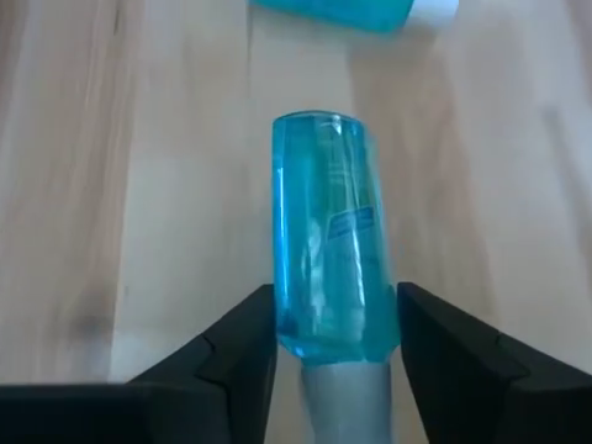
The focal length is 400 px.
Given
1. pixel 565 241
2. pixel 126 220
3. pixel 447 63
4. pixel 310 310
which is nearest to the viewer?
pixel 310 310

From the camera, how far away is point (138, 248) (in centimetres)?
13.7

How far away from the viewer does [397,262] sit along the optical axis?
0.482 feet

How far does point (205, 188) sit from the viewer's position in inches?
5.78

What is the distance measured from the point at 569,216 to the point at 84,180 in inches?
7.51

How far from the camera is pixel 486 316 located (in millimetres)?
145

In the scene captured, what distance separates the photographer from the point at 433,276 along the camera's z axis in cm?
14.7

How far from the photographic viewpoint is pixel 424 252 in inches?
5.89

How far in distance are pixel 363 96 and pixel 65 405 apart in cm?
15.9

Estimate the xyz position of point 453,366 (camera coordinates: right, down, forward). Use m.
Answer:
(0.029, 0.027, 0.072)

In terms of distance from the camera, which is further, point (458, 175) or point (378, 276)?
point (458, 175)

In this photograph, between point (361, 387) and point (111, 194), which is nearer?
point (361, 387)

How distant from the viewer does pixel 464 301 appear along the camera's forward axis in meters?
0.145

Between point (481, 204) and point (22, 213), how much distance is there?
169 millimetres

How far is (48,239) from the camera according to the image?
134 mm

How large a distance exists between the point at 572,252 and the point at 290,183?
127 millimetres

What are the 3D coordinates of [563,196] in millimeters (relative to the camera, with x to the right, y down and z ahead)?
(114, -11, 167)

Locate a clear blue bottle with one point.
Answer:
(326, 234)
